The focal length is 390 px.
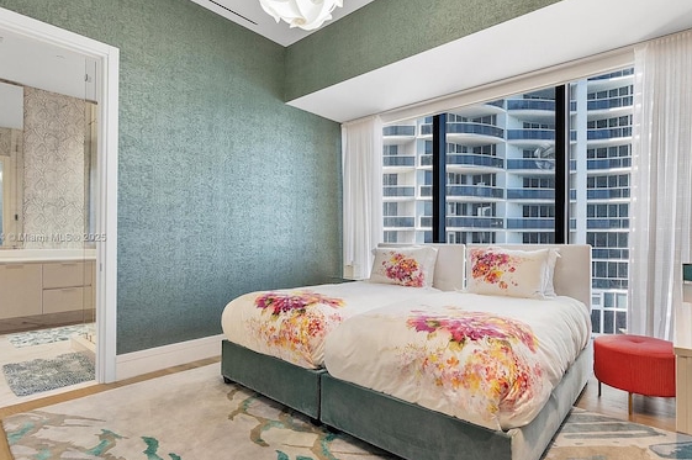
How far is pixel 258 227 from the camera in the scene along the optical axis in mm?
4021

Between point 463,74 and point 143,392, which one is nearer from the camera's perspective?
point 143,392

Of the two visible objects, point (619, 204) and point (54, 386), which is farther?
point (619, 204)

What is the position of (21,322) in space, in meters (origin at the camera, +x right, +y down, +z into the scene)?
(-3.70, 1.06, 4.35)

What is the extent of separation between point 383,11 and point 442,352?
2999 mm

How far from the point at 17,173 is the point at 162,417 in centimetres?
391

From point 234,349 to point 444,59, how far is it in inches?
112

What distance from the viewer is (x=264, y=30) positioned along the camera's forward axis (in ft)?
13.1

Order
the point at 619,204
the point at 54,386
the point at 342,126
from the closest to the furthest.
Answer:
the point at 54,386 < the point at 619,204 < the point at 342,126

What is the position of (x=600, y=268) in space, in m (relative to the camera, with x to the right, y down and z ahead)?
(2.22, 0.34, 3.40)

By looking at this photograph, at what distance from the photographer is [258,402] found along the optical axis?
2.50m

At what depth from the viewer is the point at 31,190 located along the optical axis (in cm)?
447

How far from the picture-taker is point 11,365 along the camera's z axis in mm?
3218

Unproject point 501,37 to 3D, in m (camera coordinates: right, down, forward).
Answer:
(1.15, -1.43, 2.91)

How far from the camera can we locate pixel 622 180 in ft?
11.1

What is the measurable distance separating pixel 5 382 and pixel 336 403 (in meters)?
2.63

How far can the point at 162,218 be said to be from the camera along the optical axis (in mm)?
3232

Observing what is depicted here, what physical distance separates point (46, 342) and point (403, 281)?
3.71 m

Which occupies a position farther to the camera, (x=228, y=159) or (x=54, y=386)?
(x=228, y=159)

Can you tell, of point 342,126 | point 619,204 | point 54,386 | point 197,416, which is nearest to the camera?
point 197,416

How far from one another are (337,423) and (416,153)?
11.1 feet

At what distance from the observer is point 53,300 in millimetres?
4467

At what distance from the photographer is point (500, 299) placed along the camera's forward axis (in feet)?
9.23
